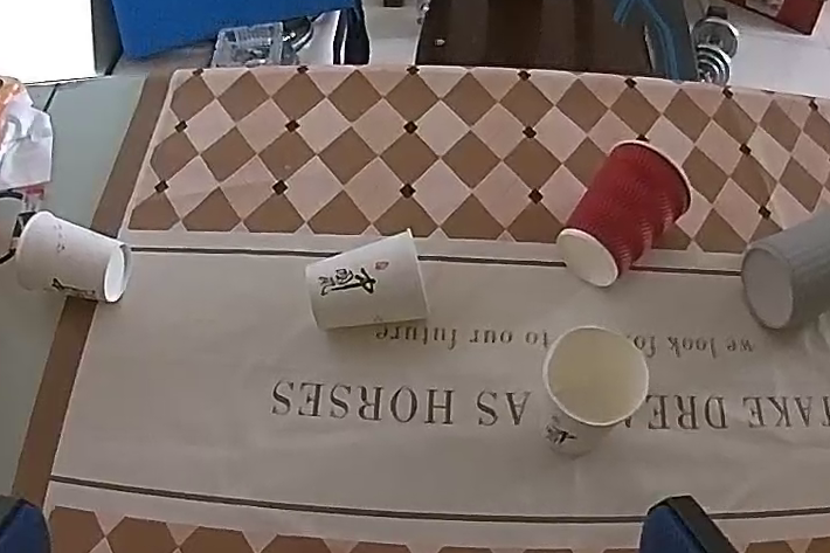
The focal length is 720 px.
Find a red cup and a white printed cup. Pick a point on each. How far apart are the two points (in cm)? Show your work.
Red cup: pixel (627, 213), depth ≈ 54.5 cm
White printed cup: pixel (369, 283), depth ≈ 53.7 cm
Difference in the image plane ≈ 21.6 cm
Depth difference = 54.5 - 53.7 = 0.8 cm
Distance = sqrt(difference in the image plane^2 + depth difference^2) = sqrt(21.6^2 + 0.8^2) = 21.6 cm
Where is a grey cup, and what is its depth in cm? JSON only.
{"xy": [802, 268], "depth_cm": 49.4}
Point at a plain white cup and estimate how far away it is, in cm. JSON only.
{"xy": [74, 256], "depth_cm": 57.7}
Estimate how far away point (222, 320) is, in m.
0.597
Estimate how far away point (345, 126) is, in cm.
70.6
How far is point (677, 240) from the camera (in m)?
0.605
